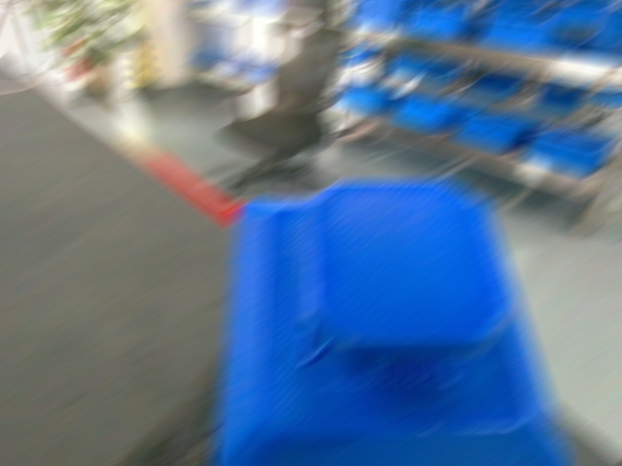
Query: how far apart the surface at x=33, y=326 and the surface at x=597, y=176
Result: 262.5 cm
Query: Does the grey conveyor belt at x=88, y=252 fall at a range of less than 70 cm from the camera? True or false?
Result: true
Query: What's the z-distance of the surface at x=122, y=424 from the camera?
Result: 33.0 cm
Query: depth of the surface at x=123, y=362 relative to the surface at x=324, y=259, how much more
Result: 32.2 cm
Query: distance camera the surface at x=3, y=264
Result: 49.6 cm
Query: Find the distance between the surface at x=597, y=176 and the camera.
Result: 220.8 cm
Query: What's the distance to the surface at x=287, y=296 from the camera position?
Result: 6.5 cm
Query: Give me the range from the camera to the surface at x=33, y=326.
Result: 41.2 cm
